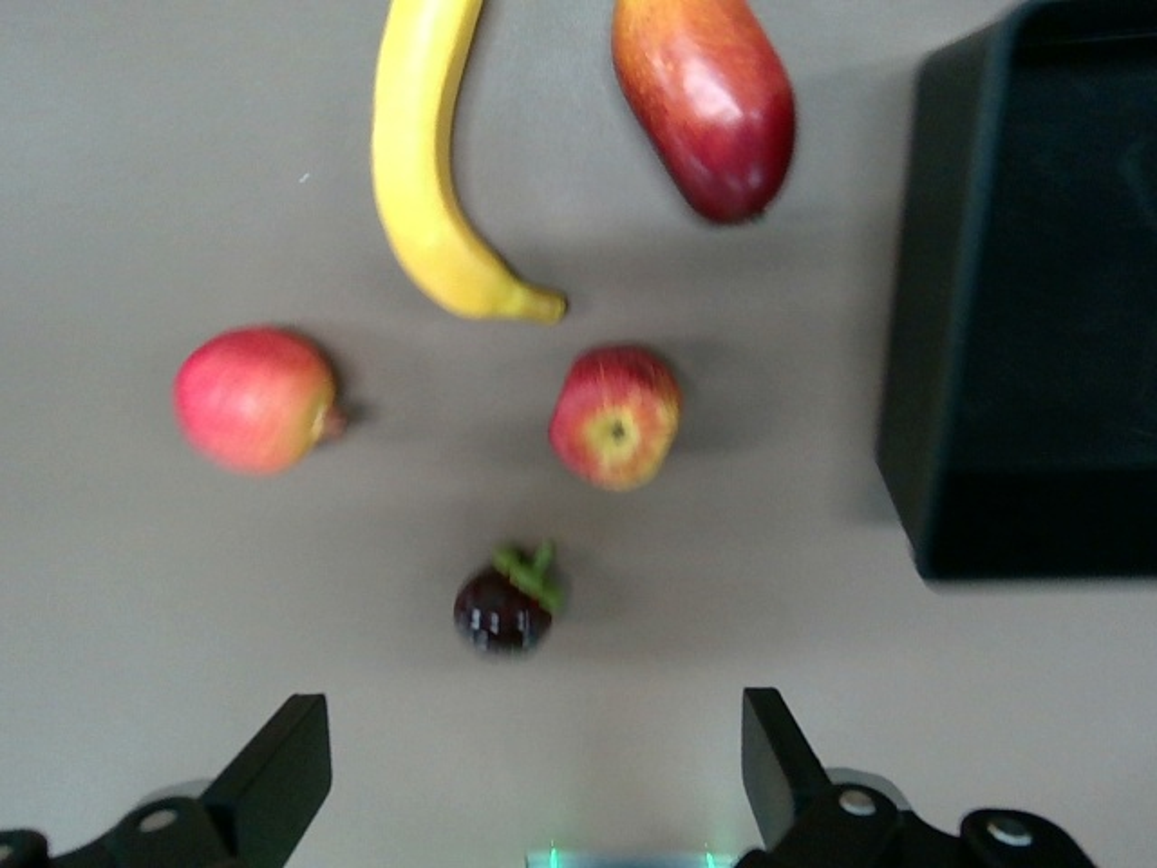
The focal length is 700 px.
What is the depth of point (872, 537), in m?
0.43
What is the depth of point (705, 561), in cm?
44.9
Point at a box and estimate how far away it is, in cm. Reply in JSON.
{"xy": [1018, 442], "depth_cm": 40.0}
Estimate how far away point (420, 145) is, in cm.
32.3
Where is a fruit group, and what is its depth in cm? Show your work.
Position in the image: (620, 398)
Edge pixels: (594, 484), (639, 347)
Size in pixels = √((639 − 594)² + (484 − 347)²) = 144 px
Real size ≈ 7.6 cm
Distance = focal length × real size / size in pixels = 700 × 7.6 / 144 = 36.9 cm
